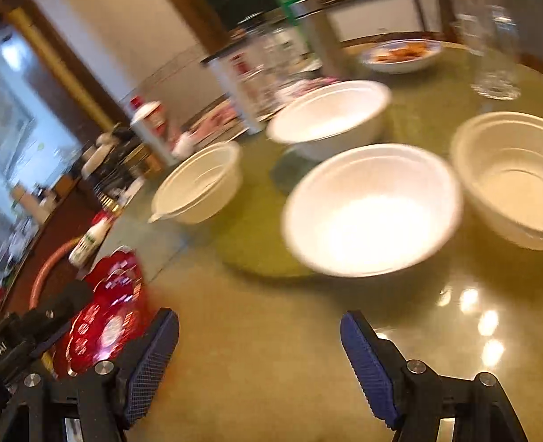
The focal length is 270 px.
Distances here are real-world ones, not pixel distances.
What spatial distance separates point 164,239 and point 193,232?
0.069 m

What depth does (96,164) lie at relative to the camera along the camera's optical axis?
67.6 cm

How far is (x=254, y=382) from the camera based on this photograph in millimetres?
215

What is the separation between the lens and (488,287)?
0.169m

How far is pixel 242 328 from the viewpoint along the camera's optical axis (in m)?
0.261

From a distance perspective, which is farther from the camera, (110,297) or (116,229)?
(116,229)

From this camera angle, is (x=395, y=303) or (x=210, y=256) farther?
(x=210, y=256)

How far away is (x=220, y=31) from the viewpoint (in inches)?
56.89

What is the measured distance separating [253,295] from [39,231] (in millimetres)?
1343

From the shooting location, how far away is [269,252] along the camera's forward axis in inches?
11.33

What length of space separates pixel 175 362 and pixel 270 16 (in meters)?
1.809

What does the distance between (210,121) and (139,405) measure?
602 millimetres

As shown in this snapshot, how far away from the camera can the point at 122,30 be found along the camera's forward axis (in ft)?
4.345

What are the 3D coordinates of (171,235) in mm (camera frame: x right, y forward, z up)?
(-170, 442, -23)

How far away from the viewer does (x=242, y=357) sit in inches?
9.36

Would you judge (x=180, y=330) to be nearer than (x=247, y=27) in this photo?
Yes

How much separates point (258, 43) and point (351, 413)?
0.698m

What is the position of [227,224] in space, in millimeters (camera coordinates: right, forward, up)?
(-58, 356, -4)

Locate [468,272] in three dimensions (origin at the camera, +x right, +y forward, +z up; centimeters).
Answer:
(17.1, 18.8, -4.1)

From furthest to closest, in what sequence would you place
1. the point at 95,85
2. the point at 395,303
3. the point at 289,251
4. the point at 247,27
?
the point at 95,85 > the point at 247,27 > the point at 289,251 > the point at 395,303

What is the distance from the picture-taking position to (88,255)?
1.910 ft

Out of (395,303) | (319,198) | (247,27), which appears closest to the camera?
(395,303)

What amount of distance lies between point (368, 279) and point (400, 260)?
0.092 metres
